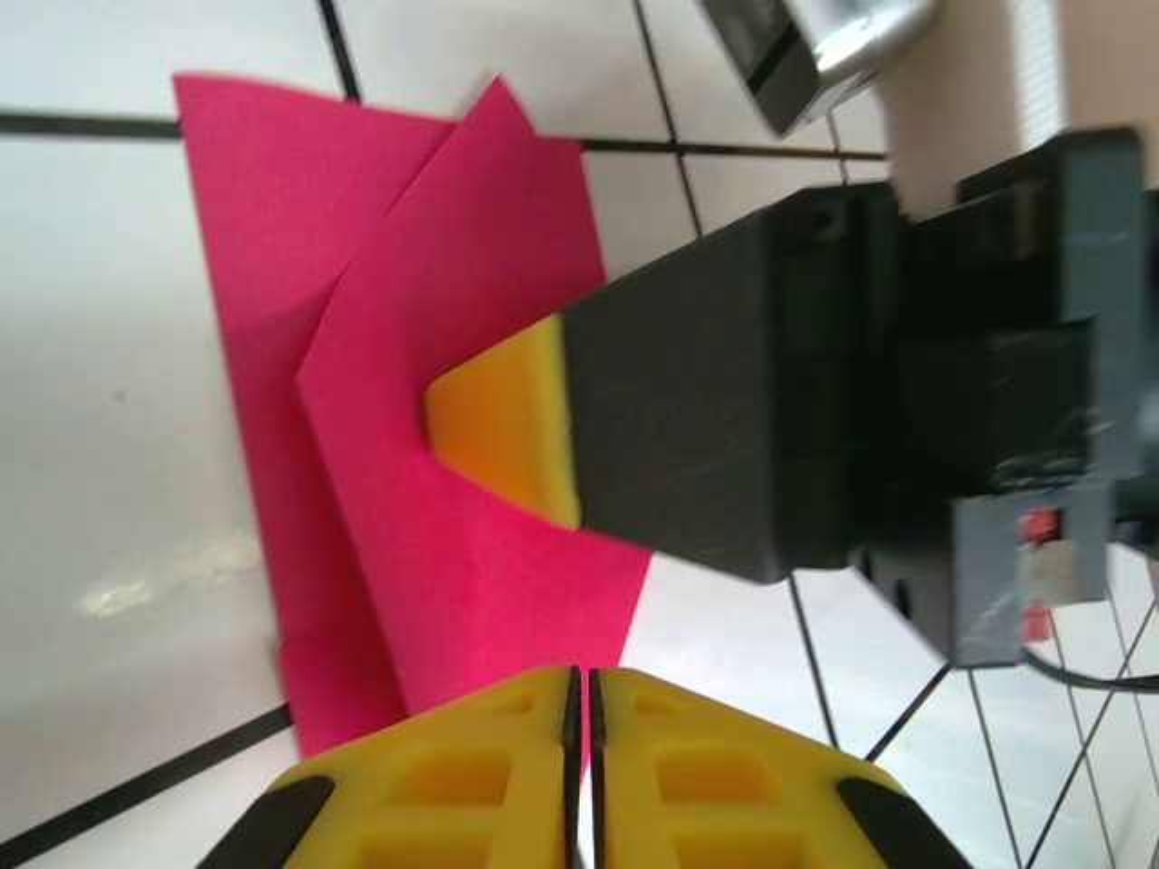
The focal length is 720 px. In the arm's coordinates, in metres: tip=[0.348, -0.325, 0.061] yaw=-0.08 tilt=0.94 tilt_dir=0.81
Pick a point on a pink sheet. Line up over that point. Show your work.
Pink sheet: pixel (477, 592)
Where the gripper would land: (397, 668)
Offset right in the picture ≈ 0.016 m
Offset up in the picture ≈ 0.013 m
Picture right, in the arm's axes = (cos(yaw), sin(yaw)) = (cos(-0.08), sin(-0.08)) = (0.997, -0.080)
Picture up, in the arm's axes = (-sin(yaw), cos(yaw)) = (0.080, 0.997)
Move = offset right * picture right + offset up * picture up = 0.016 * (0.997, -0.080) + 0.013 * (0.080, 0.997) = (0.017, 0.012) m
Goal = tip + move = (0.348, -0.325) + (0.017, 0.012) = (0.365, -0.313) m
Length of the move = sqrt(0.017^2 + 0.012^2) = 0.021 m
Lined up already (within 0.02 m)? 0.021 >= 0.02, so no
